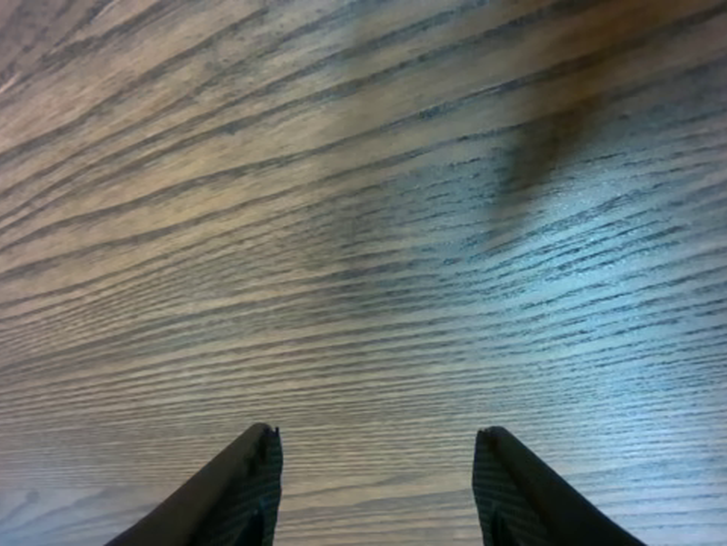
> Tell me if point (546, 281) is beyond 260 millimeters from the camera. True or false?
false
> Depth of point (482, 173) from the viewer? Tell me briefly.
It's about 99 millimeters away.
> Estimate how far point (546, 281) lies from point (152, 436) in the physical scene. Tell me briefly.
~179 millimeters
